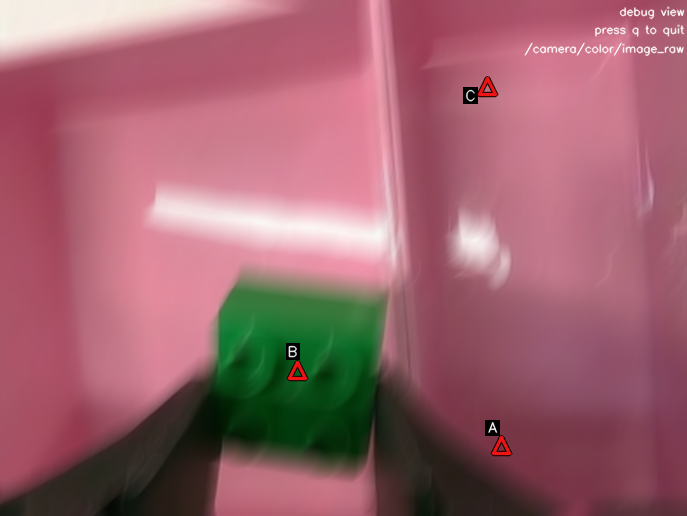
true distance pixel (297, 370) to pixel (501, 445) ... 5.3 inches
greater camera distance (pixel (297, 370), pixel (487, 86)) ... pixel (487, 86)
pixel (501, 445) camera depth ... 9.3 inches
